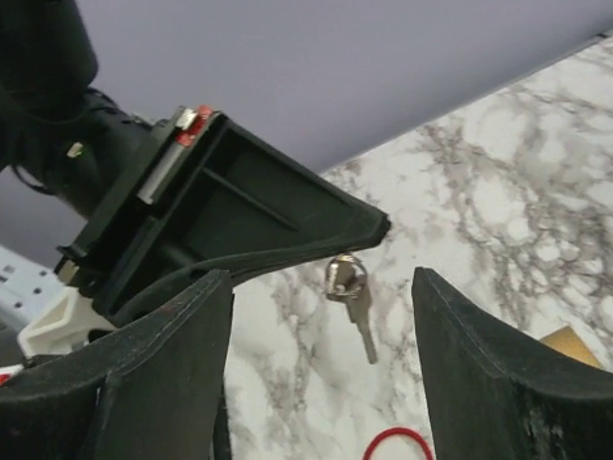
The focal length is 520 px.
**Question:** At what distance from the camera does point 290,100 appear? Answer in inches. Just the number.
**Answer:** 28.2

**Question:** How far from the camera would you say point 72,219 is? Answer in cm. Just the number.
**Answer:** 76.2

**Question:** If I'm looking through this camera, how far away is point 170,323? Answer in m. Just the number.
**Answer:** 0.104

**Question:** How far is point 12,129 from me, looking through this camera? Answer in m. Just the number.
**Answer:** 0.261

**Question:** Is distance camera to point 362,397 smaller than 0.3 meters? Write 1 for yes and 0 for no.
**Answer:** 0

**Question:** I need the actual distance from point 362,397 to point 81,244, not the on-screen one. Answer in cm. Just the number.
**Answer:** 33.2

